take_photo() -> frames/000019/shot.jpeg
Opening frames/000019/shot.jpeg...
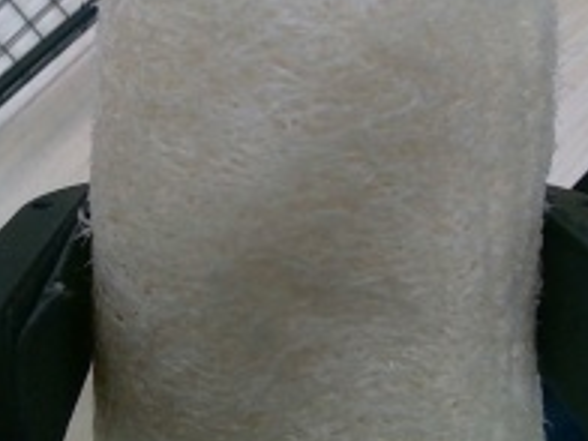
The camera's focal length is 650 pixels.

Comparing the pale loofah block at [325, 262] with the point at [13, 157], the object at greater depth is the point at [13, 157].
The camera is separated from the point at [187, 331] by 3.0 inches.
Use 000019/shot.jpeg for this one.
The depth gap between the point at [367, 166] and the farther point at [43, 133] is 6.9 inches.
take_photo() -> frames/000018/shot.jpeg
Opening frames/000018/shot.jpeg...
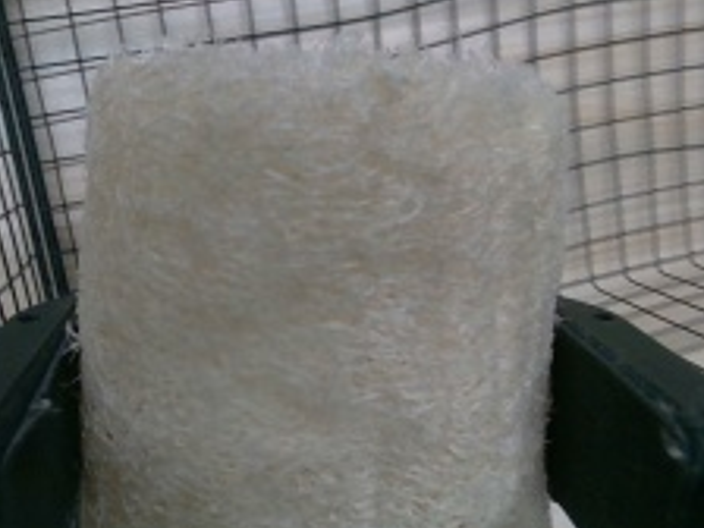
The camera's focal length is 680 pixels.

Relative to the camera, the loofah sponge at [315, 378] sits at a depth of 2.9 inches.
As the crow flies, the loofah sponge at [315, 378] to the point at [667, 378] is 1.5 inches.
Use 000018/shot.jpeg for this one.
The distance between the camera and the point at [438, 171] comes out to 2.8 inches.
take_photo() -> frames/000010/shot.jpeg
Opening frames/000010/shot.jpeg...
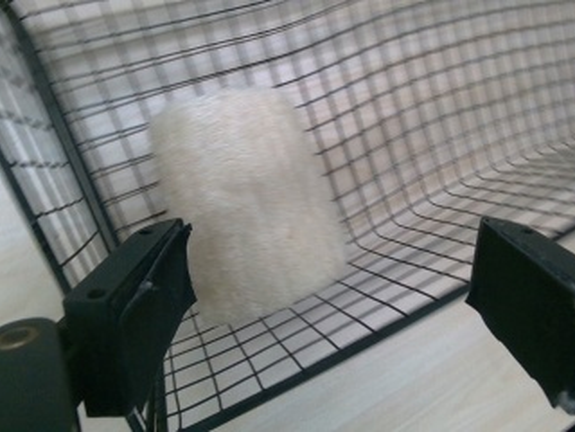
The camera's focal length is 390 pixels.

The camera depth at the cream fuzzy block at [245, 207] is 5.2 inches.
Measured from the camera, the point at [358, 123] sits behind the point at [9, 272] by 1.9 inches.
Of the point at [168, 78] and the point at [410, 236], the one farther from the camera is the point at [410, 236].
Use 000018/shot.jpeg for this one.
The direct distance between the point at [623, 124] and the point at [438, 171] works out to 7.8 inches.
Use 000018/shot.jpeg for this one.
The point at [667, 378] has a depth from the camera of 3.2 inches.
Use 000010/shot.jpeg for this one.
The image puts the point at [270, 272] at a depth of 5.1 inches.
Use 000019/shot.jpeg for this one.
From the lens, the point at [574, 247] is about 3.3 inches away.
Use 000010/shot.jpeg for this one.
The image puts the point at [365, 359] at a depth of 8.9 inches.
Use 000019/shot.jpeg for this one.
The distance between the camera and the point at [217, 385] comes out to 3.0 inches.
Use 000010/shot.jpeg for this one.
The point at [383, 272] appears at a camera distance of 8.8 inches.
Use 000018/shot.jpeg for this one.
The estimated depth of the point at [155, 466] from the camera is 2.9 inches.
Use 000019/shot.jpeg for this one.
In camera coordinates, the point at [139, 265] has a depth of 3.0 inches.
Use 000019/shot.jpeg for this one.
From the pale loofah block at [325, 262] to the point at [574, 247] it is 1.3 inches.
